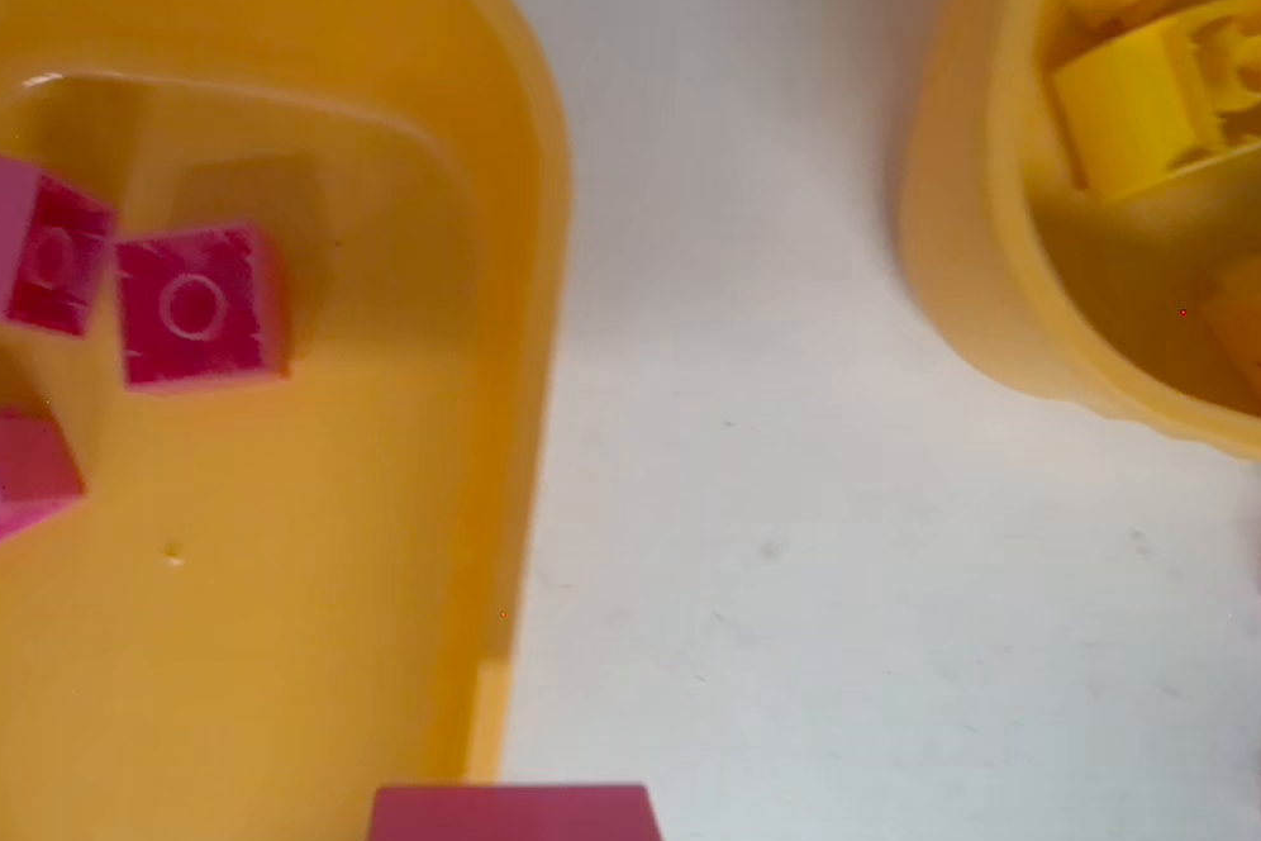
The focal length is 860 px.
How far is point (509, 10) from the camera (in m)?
0.146
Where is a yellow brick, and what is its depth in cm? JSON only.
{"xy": [1247, 70], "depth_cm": 19.3}
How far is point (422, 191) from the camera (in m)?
0.207
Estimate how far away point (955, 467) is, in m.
0.210
